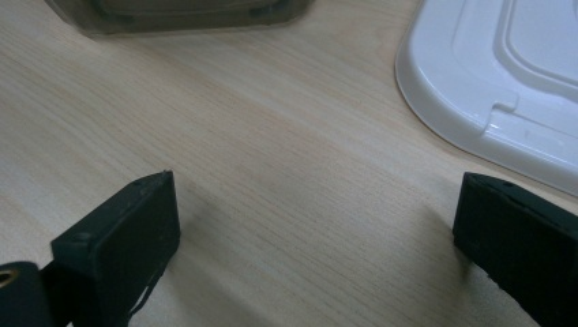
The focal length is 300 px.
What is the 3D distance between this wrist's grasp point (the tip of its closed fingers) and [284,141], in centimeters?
1.8

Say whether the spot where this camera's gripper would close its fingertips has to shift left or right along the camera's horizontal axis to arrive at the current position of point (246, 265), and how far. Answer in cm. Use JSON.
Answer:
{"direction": "left", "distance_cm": 2.2}

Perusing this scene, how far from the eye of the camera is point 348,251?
95 millimetres

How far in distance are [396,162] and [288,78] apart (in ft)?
0.188

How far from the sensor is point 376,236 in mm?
97

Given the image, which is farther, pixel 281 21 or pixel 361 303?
pixel 281 21

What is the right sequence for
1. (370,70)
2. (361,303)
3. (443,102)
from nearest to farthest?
(361,303) < (443,102) < (370,70)

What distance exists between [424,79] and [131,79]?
12.2 centimetres

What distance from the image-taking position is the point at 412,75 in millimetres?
119

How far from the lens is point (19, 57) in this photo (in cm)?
13.6

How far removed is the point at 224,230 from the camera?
0.098 m

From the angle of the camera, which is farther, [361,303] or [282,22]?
[282,22]

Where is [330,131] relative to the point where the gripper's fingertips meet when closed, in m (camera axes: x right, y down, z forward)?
(0.008, -0.019, 0.003)

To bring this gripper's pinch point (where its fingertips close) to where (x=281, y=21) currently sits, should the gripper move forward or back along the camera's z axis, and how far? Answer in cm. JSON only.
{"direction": "forward", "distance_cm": 3.2}

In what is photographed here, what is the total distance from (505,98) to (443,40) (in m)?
0.034

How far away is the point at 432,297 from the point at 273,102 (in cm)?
8.9

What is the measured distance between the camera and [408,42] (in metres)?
0.123

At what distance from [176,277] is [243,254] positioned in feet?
0.071

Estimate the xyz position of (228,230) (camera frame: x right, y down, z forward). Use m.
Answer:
(-0.020, 0.023, 0.098)

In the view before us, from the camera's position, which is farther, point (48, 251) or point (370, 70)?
point (370, 70)

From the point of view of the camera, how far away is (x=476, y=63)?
0.120 meters

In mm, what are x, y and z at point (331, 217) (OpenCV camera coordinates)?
(15, 18, 100)

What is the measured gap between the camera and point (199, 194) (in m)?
0.104

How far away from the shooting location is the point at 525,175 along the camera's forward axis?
4.21 inches

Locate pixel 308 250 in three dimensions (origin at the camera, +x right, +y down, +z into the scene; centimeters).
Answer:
(0.7, 2.8, 9.5)

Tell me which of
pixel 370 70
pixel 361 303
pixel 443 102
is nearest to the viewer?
pixel 361 303
